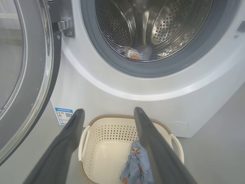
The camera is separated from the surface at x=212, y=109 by 0.439 metres.
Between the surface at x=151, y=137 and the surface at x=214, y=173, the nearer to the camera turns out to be the surface at x=151, y=137.
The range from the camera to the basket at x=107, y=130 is 0.495 metres.
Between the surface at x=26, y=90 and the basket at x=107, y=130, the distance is 0.369 metres.
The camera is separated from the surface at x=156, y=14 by 0.561 metres.
